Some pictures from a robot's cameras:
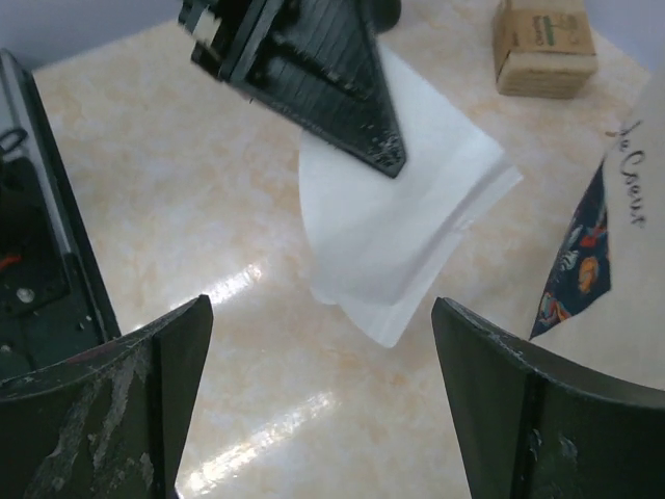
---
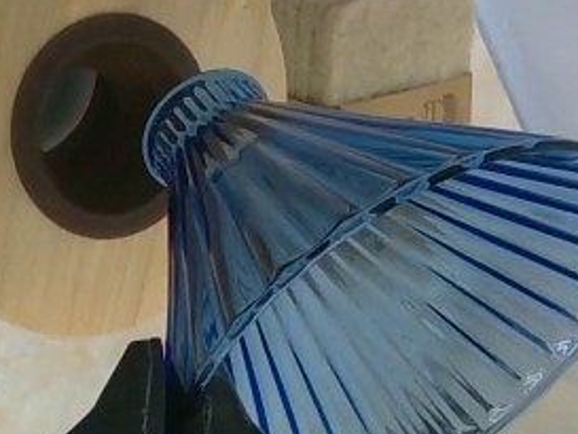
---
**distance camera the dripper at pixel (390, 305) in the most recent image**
17.6 centimetres.

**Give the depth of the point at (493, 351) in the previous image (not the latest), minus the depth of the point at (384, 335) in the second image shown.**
-7.7 centimetres.

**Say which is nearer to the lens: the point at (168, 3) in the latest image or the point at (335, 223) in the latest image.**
The point at (335, 223) in the latest image.

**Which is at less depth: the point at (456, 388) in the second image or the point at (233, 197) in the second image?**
The point at (233, 197) in the second image.

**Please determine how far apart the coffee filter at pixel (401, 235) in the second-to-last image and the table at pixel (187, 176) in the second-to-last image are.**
34.8 centimetres.

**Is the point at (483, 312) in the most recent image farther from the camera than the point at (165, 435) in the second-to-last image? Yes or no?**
Yes.

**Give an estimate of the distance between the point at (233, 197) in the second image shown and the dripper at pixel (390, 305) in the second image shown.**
5.5 centimetres.

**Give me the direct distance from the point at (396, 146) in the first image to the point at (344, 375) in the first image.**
24.8 centimetres.

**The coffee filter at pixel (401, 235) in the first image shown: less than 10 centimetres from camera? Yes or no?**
No.

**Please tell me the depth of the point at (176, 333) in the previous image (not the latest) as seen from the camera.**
11.4 centimetres.

